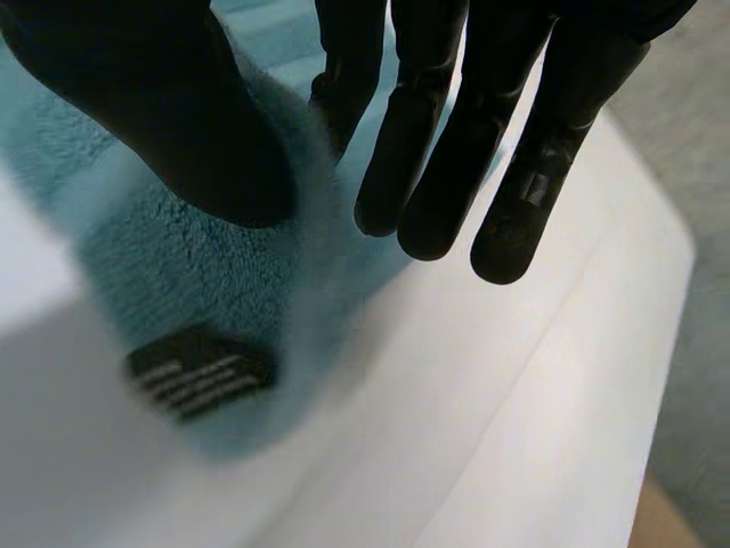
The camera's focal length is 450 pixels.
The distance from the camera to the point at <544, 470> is 11 inches.
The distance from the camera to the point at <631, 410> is 14 inches.
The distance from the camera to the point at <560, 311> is 14 inches.
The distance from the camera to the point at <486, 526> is 10 inches.
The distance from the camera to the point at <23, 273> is 6 inches.
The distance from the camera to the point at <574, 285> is 15 inches.
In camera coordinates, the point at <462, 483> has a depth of 10 inches.
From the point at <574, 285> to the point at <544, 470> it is 6 inches.
